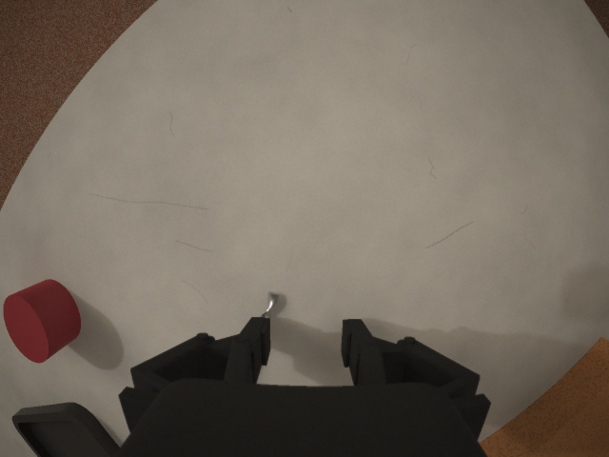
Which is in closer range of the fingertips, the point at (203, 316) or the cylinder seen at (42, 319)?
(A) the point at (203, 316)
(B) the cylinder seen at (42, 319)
(A)
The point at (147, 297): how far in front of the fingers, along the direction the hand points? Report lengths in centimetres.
0.6 centimeters.
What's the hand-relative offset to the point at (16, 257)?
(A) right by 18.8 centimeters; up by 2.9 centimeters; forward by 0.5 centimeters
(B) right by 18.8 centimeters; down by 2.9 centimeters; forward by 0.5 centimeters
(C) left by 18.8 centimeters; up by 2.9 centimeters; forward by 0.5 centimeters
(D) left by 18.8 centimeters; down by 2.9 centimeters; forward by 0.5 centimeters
(C)
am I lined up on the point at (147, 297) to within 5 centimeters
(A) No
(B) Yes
(A)
